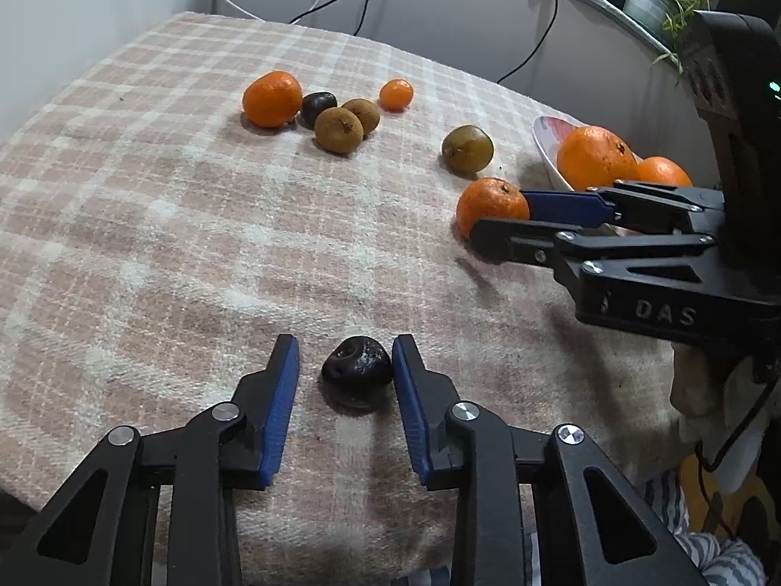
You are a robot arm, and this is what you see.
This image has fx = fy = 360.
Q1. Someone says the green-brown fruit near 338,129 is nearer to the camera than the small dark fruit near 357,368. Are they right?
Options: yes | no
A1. no

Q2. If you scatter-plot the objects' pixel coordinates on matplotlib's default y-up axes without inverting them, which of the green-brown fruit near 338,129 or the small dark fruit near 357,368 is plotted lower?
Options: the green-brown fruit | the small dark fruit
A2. the green-brown fruit

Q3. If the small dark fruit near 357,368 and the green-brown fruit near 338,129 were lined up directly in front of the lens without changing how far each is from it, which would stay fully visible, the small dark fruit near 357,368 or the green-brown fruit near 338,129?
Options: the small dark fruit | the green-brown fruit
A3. the small dark fruit

